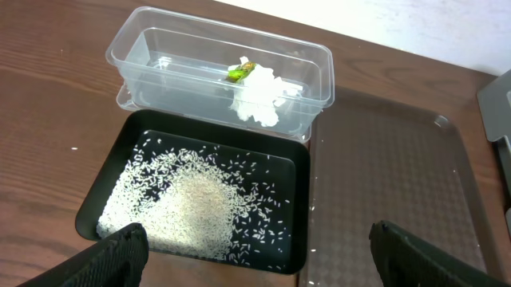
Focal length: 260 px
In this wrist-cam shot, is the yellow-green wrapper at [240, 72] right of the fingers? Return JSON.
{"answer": false}
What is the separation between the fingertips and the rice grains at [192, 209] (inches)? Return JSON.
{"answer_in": 10.8}
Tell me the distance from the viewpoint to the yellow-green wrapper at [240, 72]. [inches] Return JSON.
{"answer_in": 14.0}
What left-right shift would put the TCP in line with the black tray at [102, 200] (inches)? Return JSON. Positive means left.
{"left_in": 7.9}
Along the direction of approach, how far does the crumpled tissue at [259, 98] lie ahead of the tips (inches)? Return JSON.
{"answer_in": 11.3}
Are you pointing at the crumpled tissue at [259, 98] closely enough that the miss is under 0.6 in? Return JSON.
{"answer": false}
